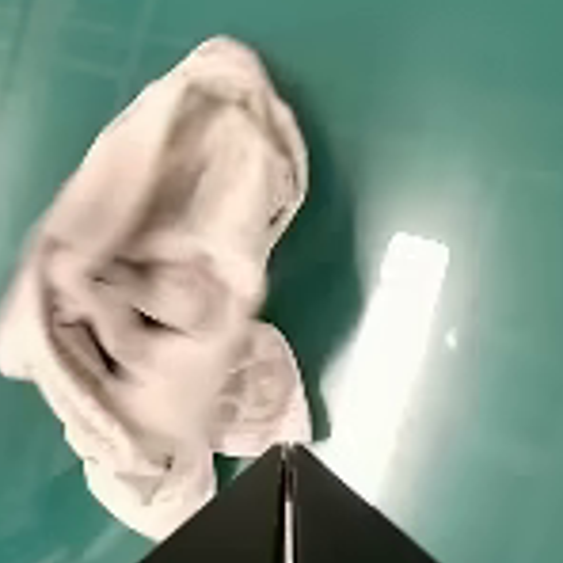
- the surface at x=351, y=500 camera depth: 14 cm.
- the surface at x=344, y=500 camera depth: 14 cm.
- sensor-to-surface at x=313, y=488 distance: 14 cm.
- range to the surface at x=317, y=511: 13 cm.
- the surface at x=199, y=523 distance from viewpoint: 13 cm.
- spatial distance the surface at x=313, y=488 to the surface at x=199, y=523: 2 cm.
